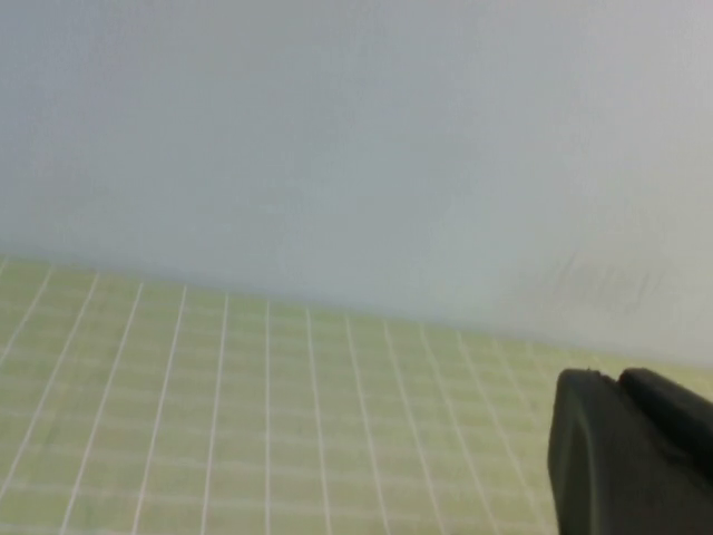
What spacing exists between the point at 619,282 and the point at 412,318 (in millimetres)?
263

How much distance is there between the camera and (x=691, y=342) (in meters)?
0.911

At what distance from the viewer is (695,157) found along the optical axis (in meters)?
0.760

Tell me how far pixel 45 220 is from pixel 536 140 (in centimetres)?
55.1

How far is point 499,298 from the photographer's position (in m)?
0.851

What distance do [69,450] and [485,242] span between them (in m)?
0.499

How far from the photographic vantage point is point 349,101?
0.702 m

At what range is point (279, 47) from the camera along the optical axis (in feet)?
2.195

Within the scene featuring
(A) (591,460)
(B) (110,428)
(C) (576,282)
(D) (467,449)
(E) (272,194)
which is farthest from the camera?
(C) (576,282)

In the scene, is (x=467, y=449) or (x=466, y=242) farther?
(x=466, y=242)

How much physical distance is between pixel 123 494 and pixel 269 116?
39.3cm

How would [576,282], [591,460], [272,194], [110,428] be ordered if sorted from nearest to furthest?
[591,460]
[110,428]
[272,194]
[576,282]

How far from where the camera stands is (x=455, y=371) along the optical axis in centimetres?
77.9

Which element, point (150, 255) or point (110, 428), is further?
point (150, 255)

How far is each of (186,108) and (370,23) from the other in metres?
0.206

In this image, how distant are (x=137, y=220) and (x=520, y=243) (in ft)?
1.469

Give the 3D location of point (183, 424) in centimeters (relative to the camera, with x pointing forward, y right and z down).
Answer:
(60.2, -15.1, 13.1)

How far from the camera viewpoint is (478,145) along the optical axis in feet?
2.414

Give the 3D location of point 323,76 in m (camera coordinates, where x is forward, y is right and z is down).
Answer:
(0.687, -0.029, -0.204)

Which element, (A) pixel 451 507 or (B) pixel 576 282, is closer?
(A) pixel 451 507

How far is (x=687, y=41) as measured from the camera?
689mm

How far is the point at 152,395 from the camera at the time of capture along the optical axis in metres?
0.627

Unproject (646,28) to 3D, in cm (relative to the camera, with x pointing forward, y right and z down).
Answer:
(67.9, 29.5, -24.9)
